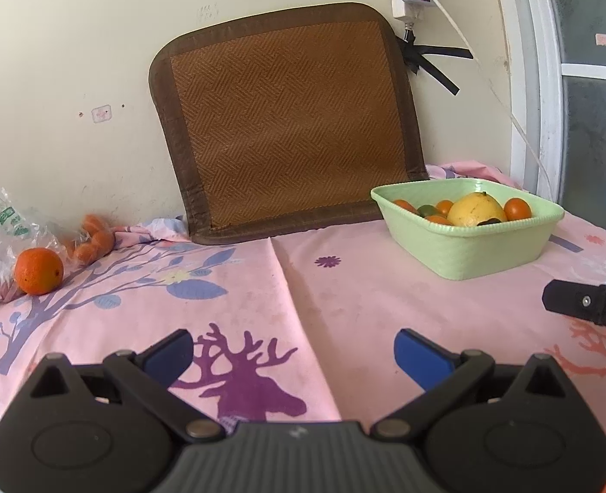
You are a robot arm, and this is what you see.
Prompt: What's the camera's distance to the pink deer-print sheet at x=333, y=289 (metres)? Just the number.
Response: 0.266

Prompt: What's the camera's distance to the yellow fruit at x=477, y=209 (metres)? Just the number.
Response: 0.260

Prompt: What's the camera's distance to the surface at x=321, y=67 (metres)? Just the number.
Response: 0.424

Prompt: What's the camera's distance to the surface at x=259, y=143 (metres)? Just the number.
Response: 0.453

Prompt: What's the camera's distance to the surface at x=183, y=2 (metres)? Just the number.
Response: 0.359

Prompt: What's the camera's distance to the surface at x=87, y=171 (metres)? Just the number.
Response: 0.426

